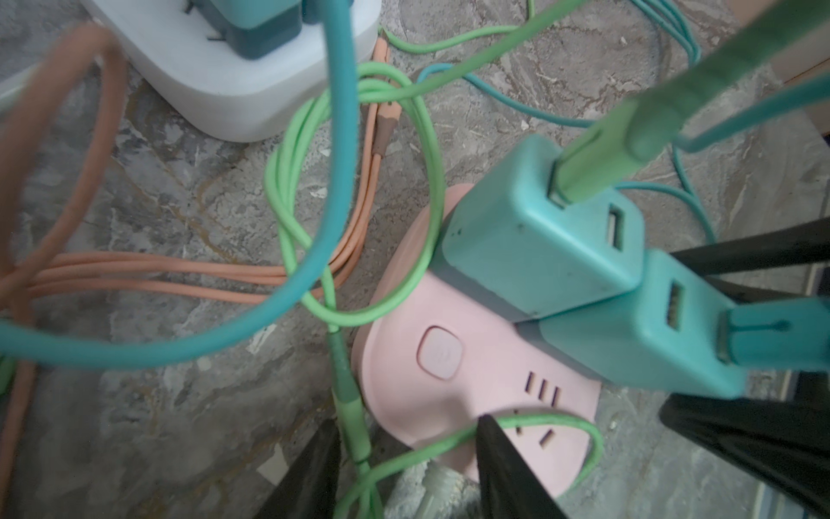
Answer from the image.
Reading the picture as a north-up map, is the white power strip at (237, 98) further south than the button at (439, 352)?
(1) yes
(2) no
2
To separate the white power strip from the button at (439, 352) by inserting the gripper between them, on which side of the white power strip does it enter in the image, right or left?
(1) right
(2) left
1
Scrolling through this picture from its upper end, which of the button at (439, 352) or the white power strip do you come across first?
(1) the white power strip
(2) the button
1
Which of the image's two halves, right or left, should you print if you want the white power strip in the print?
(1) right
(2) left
2
